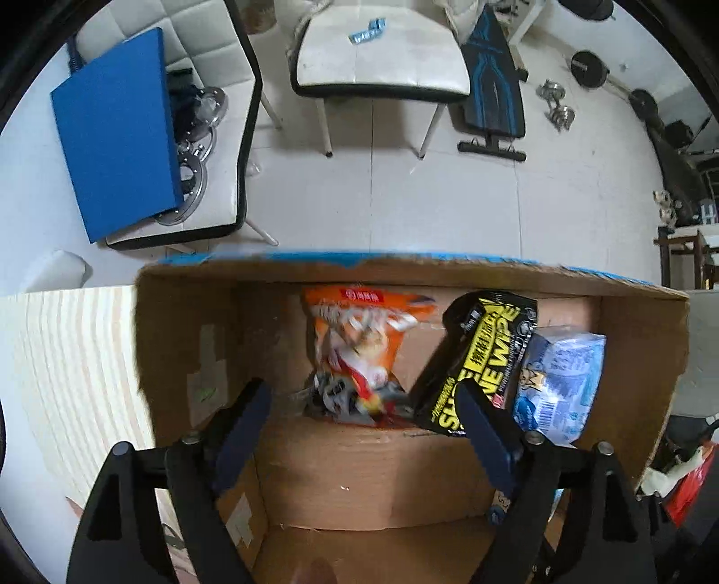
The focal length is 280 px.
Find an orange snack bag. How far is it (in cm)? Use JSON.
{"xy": [360, 325], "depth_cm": 14.0}
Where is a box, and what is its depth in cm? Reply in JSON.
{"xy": [228, 315], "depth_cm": 15.4}
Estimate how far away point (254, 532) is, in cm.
15.7
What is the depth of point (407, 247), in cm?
85.2
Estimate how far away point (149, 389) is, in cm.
8.0
